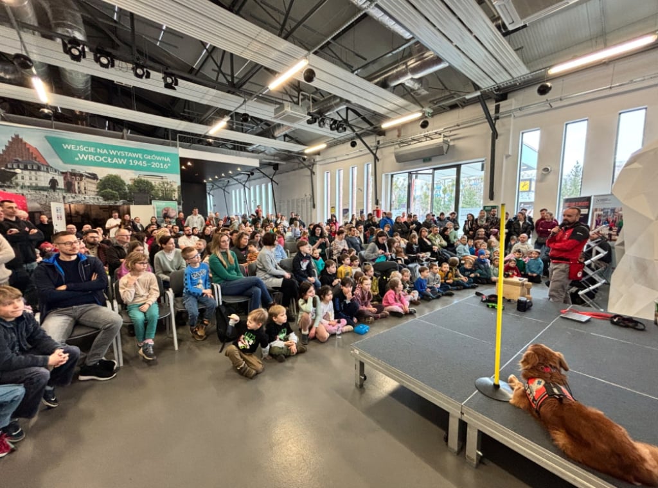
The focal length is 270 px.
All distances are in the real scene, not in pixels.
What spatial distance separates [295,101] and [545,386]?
25.4ft

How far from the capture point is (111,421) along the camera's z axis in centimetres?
186

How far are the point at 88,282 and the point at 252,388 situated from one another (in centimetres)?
180

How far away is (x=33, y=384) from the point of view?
5.72 feet

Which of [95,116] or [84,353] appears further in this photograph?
[95,116]

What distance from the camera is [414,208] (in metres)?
10.1

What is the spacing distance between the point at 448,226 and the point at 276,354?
5850 millimetres

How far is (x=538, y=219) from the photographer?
6.47 metres

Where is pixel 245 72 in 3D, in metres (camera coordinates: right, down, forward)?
(-2.17, -4.46, 6.89)

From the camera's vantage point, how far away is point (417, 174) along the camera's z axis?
970 cm

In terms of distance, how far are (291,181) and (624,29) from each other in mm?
12169

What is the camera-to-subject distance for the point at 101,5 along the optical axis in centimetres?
475

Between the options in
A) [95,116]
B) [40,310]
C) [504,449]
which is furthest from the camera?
[95,116]

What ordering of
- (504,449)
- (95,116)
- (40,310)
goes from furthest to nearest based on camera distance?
1. (95,116)
2. (40,310)
3. (504,449)

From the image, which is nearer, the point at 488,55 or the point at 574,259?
the point at 574,259

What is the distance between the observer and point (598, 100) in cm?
567

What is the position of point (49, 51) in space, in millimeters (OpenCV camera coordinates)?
(-4763, -3283, 4531)

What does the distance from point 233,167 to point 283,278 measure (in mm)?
9706

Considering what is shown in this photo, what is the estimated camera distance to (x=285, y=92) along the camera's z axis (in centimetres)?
713

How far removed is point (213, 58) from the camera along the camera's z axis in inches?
219

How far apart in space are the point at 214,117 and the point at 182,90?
11.4 feet

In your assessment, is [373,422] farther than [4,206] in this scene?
No

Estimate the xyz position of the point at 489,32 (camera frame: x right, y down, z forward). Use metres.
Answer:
(2.42, -3.19, 4.00)
